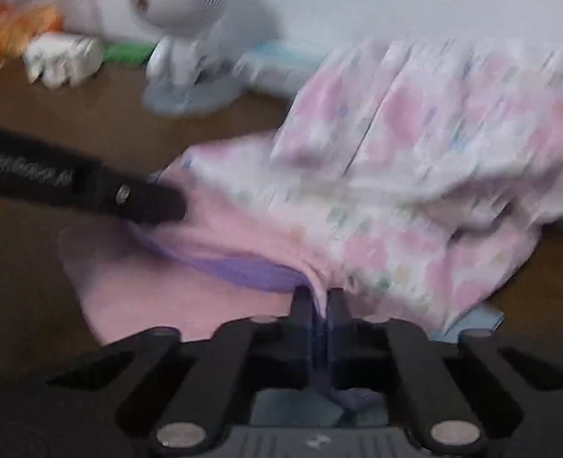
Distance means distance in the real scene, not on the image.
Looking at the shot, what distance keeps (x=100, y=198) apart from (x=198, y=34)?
0.207 m

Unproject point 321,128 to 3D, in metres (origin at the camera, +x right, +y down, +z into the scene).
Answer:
(0.016, -0.041, 0.187)

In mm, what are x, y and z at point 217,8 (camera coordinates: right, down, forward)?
(-48, -156, 307)

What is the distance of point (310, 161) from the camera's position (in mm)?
184

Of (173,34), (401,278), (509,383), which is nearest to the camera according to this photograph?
(509,383)

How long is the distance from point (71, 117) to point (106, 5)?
0.668 ft

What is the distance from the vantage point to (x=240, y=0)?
0.358 metres

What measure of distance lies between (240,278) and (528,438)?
12.4 centimetres

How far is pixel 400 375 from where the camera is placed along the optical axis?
75mm

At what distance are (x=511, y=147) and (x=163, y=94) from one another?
0.258 m

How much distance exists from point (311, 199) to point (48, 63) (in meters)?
0.340

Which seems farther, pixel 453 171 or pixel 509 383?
pixel 453 171

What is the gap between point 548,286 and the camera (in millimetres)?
204

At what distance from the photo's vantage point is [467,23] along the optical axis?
0.857 ft

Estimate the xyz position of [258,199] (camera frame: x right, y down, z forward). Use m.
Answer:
(-0.009, -0.011, 0.174)

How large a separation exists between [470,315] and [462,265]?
0.069ft

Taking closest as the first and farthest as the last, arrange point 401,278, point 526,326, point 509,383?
1. point 509,383
2. point 401,278
3. point 526,326

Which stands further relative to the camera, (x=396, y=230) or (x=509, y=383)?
(x=396, y=230)

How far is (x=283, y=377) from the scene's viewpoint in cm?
9.3

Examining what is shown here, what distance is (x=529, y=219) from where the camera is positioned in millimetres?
186

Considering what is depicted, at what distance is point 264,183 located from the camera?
0.183 m

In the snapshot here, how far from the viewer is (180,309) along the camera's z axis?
170 millimetres

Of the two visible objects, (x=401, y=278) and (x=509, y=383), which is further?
(x=401, y=278)
